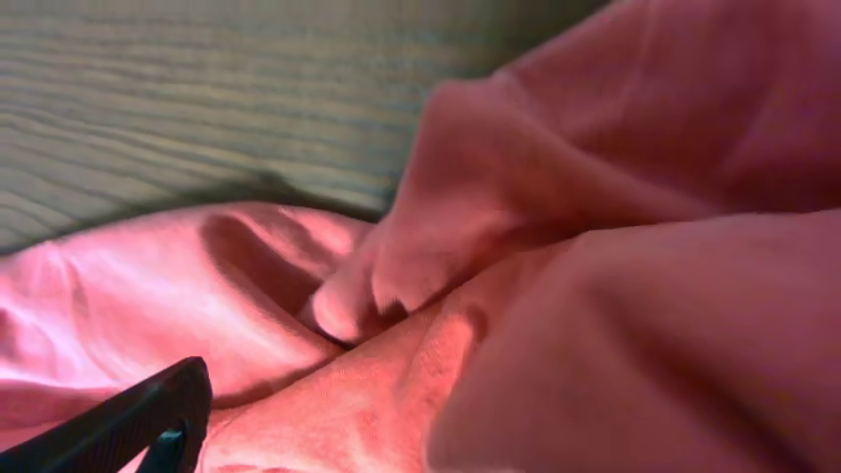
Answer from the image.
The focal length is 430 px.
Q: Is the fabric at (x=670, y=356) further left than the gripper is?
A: no
